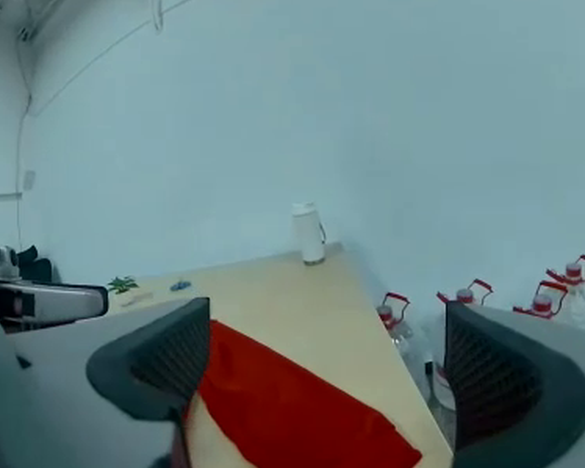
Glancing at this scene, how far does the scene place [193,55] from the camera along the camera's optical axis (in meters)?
0.90

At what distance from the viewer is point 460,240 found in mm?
821

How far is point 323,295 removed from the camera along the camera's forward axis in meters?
0.54

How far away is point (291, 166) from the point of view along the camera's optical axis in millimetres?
919

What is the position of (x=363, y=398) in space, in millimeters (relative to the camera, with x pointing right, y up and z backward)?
(76, -192, -246)

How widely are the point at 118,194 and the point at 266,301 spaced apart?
115.2cm

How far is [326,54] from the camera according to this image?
77.8 cm

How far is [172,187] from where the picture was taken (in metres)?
1.07

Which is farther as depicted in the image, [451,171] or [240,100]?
[240,100]

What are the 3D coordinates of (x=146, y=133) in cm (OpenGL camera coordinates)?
(-76.1, 48.0, -105.1)

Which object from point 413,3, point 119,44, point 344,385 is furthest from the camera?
point 119,44

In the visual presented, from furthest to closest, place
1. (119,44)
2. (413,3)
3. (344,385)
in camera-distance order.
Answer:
(119,44)
(413,3)
(344,385)

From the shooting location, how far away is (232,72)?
2.896ft

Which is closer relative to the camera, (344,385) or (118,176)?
(344,385)

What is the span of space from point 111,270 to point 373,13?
6.406 ft

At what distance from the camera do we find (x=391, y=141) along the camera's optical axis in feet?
2.64

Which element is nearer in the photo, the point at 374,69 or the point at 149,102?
the point at 374,69

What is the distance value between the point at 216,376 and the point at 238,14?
1307mm

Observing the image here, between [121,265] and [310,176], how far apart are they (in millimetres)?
1224

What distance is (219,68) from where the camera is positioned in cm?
89.0

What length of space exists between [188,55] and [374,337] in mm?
1320

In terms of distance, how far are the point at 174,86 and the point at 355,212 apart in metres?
1.04

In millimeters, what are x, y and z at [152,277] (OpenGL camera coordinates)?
(-614, -207, -993)
